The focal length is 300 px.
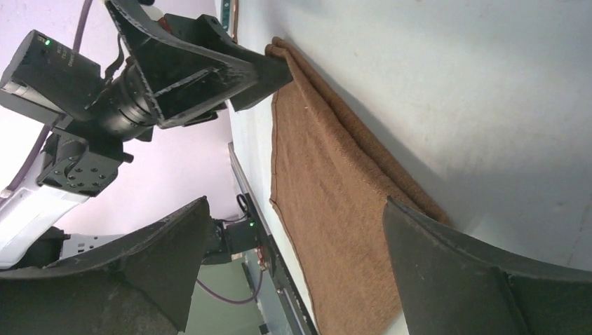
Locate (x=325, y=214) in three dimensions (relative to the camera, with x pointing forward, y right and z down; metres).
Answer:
(0.269, 0.026, 0.042)

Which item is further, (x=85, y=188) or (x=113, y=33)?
(x=113, y=33)

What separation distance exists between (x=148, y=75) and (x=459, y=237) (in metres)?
0.22

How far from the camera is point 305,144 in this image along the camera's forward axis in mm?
282

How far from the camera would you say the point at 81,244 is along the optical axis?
0.48 m

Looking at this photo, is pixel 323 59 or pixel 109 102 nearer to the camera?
pixel 323 59

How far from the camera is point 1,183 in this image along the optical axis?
0.68 metres

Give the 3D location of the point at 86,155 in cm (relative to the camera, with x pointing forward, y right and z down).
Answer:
(30.3, -21.0, -1.2)

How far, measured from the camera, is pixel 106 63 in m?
0.64

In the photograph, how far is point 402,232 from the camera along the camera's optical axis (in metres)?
0.12

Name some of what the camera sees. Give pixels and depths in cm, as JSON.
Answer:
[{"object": "napkin", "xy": [329, 202], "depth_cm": 25.4}]

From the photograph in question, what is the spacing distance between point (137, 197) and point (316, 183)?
73.5 centimetres

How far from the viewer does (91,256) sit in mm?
79

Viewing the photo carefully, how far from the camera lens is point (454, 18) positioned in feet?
0.38

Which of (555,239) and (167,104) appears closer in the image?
(555,239)

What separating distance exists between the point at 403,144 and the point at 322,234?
0.492 ft

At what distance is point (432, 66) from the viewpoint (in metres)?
0.13

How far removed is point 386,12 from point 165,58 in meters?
0.16
